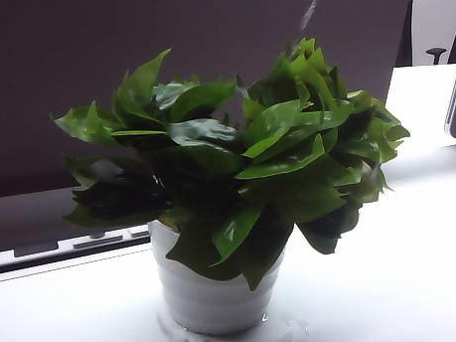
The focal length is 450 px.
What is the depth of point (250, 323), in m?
0.483
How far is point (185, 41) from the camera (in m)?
0.658
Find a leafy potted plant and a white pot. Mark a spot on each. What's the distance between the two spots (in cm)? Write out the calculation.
Leafy potted plant: at (226, 186), depth ≈ 32.2 cm
White pot: at (213, 307), depth ≈ 45.0 cm
Gap in the image plane ≈ 12.5 cm
Depth gap = 45.0 - 32.2 = 12.8 cm
Distance = √(gap in the image plane² + depth gap²) = √(12.5² + 12.8²) = 17.9 cm
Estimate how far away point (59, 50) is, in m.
0.597
